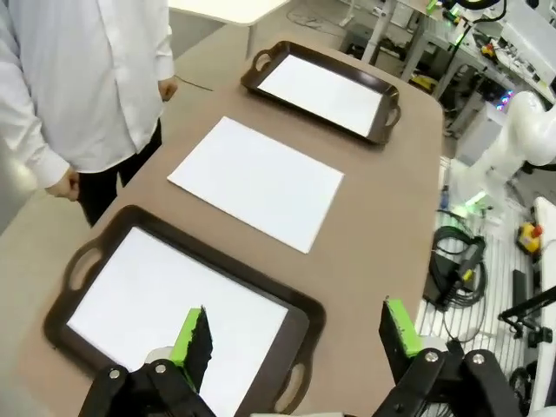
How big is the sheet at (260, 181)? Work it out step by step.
Physical size ≈ 30.1 cm
Endpoints: (194, 148), (326, 214)
Size in the image = √((326 − 194)² + (214 − 148)²) = 148 px
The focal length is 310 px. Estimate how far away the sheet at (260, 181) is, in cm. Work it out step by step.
Depth = focal length × physical size ÷ size in the image = 310 × 30.1 ÷ 148 = 63.0 cm
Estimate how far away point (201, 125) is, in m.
0.665
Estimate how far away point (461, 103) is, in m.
2.229
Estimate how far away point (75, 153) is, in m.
0.610
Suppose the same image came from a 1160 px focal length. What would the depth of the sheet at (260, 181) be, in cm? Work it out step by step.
Depth = focal length × physical size ÷ size in the image = 1160 × 30.1 ÷ 148 = 235.9 cm
